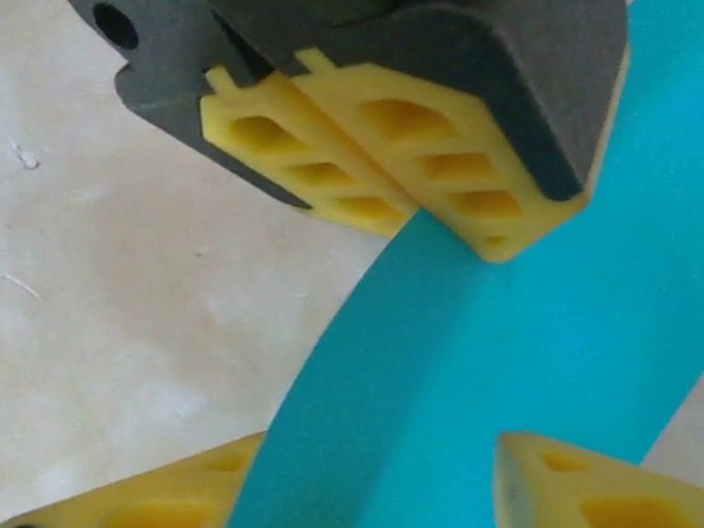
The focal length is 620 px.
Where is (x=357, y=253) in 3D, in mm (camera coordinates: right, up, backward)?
(2, 3, -162)

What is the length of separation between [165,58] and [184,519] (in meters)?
0.053

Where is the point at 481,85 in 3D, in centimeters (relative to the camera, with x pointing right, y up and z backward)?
(1.3, 1.7, -5.9)

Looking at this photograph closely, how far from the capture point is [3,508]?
0.129 m

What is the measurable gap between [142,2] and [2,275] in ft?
0.331

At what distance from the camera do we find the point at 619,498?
70 millimetres

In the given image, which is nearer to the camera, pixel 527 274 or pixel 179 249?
pixel 527 274

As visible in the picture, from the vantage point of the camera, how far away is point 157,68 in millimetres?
75

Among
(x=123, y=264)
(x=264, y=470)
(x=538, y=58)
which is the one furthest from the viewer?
(x=123, y=264)

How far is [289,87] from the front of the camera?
0.072 meters

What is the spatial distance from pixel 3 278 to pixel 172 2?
104mm

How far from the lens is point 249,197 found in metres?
0.162

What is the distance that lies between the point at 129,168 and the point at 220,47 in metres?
0.101

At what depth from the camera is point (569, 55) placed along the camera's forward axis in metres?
0.066

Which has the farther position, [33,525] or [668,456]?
[668,456]

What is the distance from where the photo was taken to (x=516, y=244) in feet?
0.312

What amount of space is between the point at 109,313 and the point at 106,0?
9.1cm

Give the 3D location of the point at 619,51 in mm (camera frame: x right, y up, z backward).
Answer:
(38, 30, -83)

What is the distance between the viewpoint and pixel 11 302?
143 millimetres

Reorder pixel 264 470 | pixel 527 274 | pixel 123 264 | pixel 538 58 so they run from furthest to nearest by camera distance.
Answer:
pixel 123 264, pixel 527 274, pixel 264 470, pixel 538 58

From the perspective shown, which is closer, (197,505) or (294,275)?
(197,505)

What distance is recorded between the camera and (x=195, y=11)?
6.5cm

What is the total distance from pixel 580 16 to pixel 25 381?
130 millimetres
